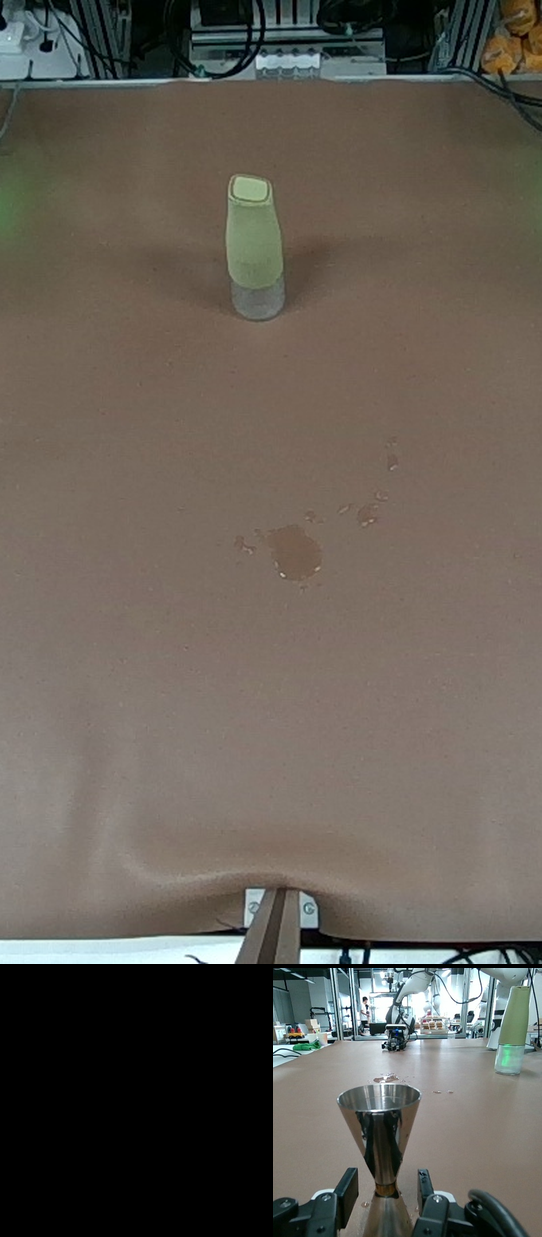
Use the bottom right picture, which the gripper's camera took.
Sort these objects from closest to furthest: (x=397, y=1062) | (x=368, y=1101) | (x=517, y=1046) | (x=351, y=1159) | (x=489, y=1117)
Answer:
(x=368, y=1101), (x=351, y=1159), (x=489, y=1117), (x=517, y=1046), (x=397, y=1062)

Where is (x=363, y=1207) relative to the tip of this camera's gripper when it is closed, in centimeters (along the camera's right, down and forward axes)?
(-2.3, 3.1, 3.0)

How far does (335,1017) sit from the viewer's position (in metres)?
1.632

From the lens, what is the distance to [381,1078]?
2.039ft

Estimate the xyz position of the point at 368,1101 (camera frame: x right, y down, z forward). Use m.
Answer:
(-0.025, -0.001, 0.138)

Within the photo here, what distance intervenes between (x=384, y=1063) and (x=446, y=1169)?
630 millimetres

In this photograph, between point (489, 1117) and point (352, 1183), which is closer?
point (352, 1183)

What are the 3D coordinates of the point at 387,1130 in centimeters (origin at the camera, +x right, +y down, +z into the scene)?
(-1.0, 1.4, 10.7)

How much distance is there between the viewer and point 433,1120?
364mm

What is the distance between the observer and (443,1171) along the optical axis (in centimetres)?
24.2

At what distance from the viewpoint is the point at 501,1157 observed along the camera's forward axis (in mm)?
264

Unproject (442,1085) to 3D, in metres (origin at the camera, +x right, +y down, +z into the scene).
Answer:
(0.087, -0.043, 0.550)

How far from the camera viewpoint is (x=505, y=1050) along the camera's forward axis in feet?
2.060

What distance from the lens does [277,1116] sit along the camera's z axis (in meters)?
0.378

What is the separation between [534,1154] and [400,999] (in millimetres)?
1165

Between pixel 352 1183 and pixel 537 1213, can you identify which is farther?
pixel 537 1213

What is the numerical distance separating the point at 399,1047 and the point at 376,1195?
1091mm

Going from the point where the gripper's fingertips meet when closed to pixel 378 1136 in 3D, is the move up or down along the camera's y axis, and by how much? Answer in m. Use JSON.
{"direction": "up", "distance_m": 0.047}

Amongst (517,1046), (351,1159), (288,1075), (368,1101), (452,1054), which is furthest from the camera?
(452,1054)

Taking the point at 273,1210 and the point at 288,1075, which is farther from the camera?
the point at 288,1075

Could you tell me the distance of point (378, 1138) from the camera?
10.8 centimetres

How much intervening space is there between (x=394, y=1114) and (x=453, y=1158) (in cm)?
18.1

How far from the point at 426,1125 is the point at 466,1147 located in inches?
3.08

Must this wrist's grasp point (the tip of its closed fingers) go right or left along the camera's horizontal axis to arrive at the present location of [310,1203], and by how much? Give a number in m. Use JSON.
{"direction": "left", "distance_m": 0.037}

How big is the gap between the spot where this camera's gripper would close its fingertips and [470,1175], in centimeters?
11.1

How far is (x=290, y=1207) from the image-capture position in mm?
104

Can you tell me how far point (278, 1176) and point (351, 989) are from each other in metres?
2.238
